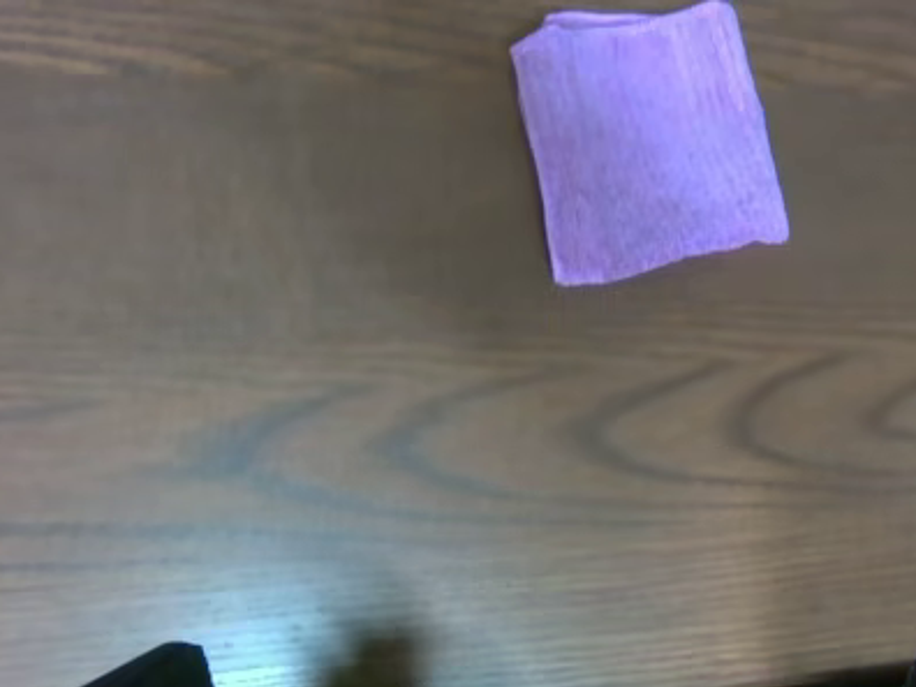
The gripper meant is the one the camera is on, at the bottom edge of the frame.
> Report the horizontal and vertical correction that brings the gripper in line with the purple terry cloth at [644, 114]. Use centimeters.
5.5 centimetres to the right, 3.8 centimetres up
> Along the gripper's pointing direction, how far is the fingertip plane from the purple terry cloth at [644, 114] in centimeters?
40.5 centimetres
